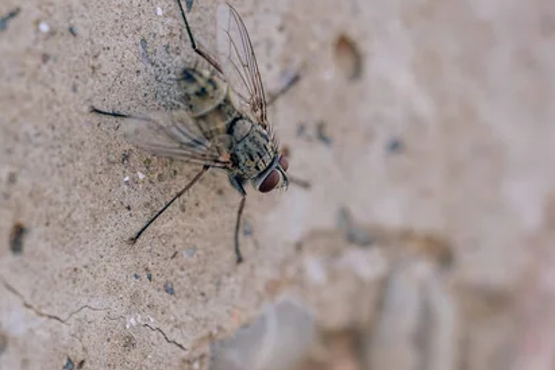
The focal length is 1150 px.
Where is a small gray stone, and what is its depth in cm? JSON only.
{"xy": [261, 349], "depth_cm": 6.7}
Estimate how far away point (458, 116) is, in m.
0.076
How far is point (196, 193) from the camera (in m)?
0.063
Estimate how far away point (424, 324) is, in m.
0.075
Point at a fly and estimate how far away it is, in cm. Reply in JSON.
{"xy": [218, 119], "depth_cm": 6.1}
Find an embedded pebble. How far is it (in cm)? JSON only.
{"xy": [412, 351], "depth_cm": 7.5}
